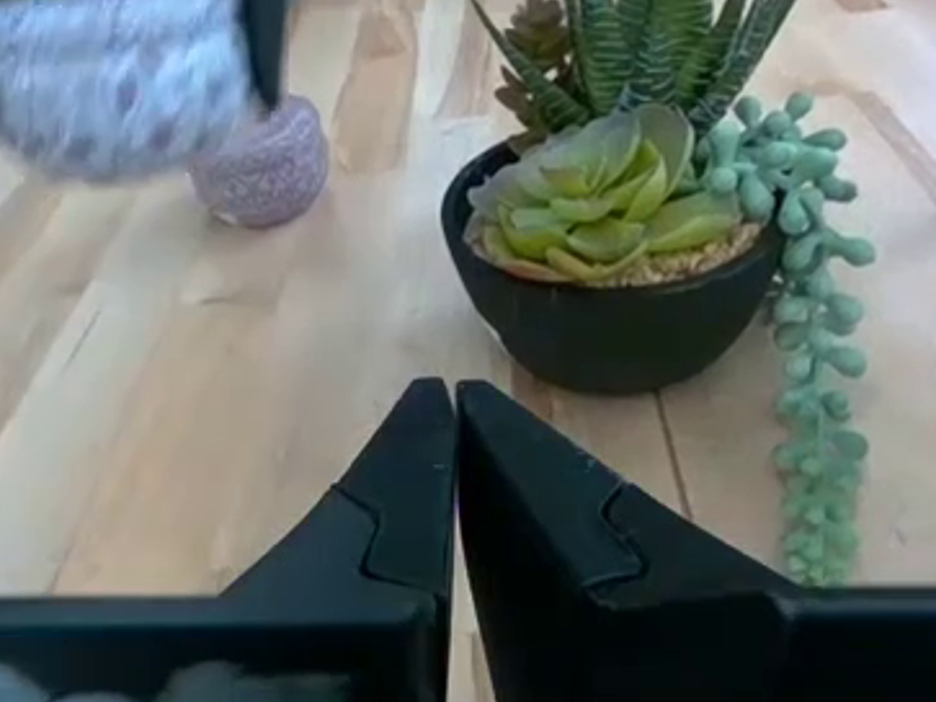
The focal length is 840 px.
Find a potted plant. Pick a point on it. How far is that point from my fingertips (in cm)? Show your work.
Where the fingertips would meet: at (470, 427), depth ~ 10.9 cm
Potted plant: at (635, 220), depth ~ 22.1 cm
Forward = object depth - fingertip depth = 22.1 - 10.9 = 11.2 cm
Right of the fingertips ~ 5.4 cm
Down from the fingertips ~ -3.5 cm
Straight-line distance = sqrt(forward**2 + right**2 + down**2) = sqrt(11.2**2 + 5.4**2 + (-3.5)**2) = 12.9 cm
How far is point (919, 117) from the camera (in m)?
0.368
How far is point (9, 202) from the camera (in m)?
0.435
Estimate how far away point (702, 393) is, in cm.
25.8
